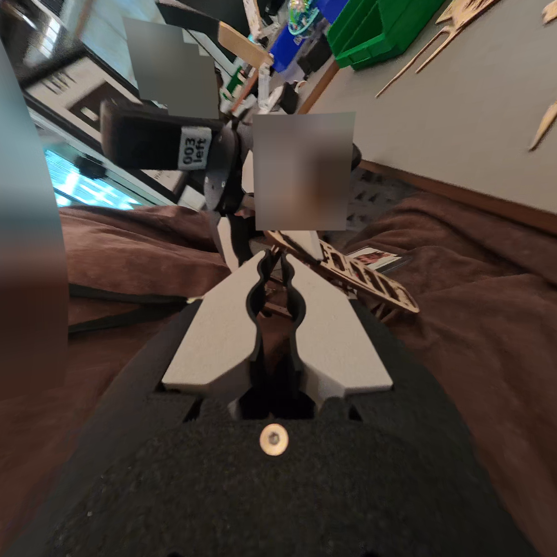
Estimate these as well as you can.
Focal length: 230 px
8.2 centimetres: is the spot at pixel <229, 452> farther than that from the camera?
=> No
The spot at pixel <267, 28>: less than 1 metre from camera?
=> No
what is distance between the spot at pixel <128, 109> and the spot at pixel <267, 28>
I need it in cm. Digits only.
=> 257.4
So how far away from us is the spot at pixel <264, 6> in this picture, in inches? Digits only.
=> 110.4
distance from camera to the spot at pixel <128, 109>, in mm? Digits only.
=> 156
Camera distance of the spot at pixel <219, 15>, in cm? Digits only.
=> 273.3
